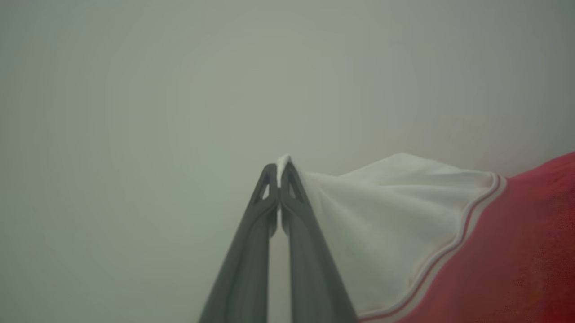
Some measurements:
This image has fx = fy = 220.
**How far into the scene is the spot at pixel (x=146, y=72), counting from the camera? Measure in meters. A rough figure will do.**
Approx. 0.22 meters

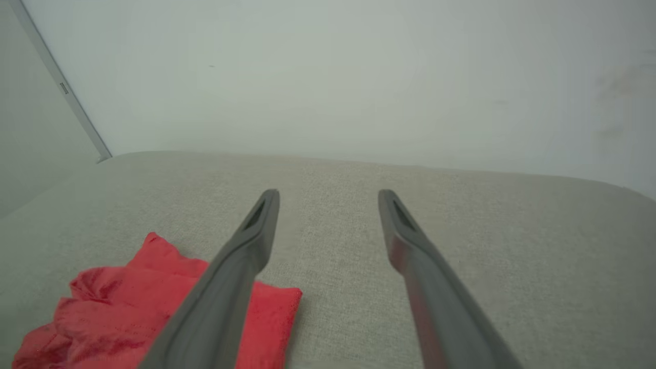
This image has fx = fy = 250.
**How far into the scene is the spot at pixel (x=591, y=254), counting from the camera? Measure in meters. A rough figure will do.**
Approx. 0.25 meters

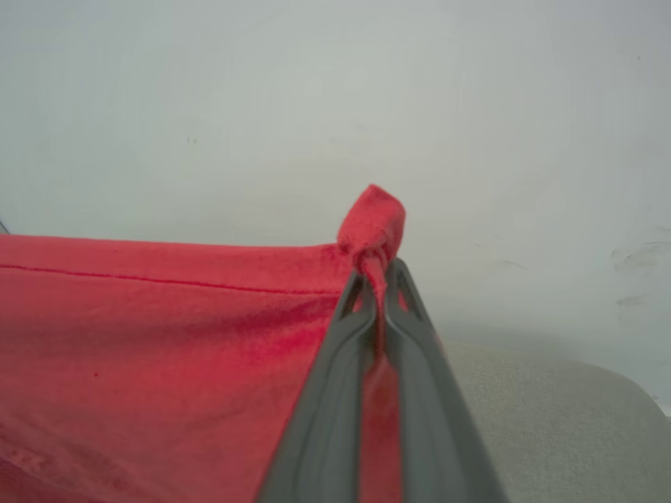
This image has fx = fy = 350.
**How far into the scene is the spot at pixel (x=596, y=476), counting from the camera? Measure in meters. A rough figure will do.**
Approx. 0.33 meters

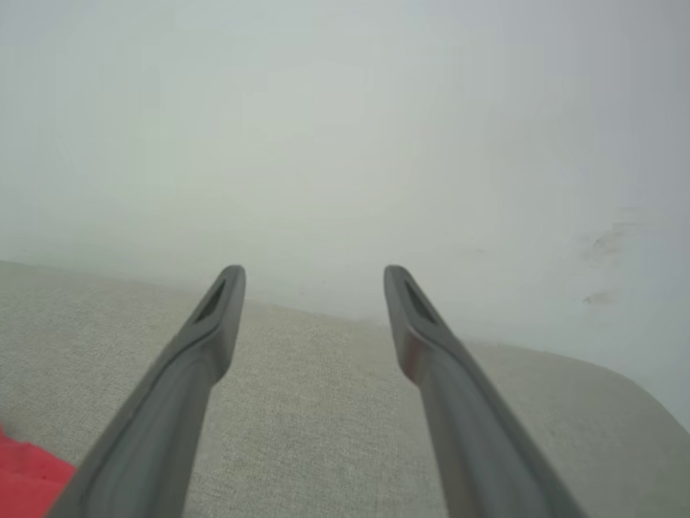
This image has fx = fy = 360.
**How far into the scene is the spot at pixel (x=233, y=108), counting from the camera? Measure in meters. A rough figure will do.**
Approx. 0.54 meters

